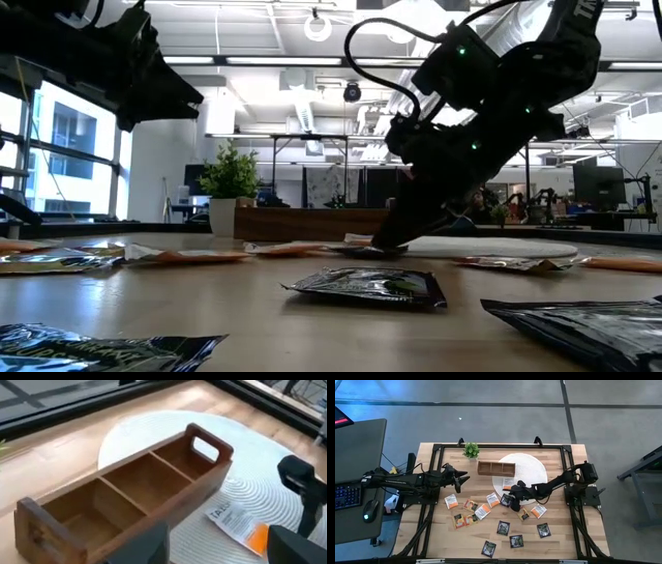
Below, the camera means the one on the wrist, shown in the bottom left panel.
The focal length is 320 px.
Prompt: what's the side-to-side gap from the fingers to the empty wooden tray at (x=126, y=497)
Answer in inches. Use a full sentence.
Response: To line the gripper up with the empty wooden tray at (x=126, y=497), it needs to move 3 in to the left.

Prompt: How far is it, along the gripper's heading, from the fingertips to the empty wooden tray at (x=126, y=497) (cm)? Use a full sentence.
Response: Moving straight along its axis, the tool tip reaches the level of the empty wooden tray at (x=126, y=497) after 18 cm.

